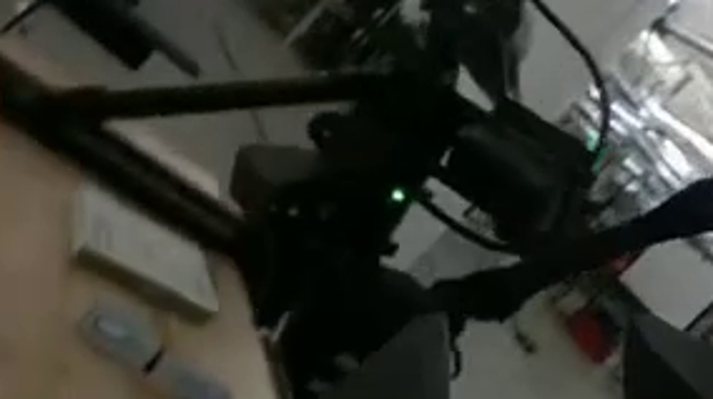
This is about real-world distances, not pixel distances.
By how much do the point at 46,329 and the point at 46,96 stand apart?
10.05 inches

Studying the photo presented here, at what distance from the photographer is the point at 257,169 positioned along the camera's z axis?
509 millimetres

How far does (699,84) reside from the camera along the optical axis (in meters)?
4.493

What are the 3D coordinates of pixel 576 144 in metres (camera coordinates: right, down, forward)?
(0.140, -0.035, 0.505)

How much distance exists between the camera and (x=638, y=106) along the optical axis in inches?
182.55

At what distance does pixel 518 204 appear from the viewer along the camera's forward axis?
1.593 feet

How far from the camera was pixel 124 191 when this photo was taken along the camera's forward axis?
720 mm

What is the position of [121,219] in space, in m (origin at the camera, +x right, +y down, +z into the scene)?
(-0.175, 0.016, 0.647)

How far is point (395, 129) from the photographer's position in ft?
1.665

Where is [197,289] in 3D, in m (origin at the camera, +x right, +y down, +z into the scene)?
(-0.120, 0.070, 0.647)

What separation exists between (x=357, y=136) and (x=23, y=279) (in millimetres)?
217

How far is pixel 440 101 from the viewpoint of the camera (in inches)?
19.65

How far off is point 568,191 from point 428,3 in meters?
0.150

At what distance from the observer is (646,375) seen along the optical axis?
90mm

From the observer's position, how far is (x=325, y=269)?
1.715 feet
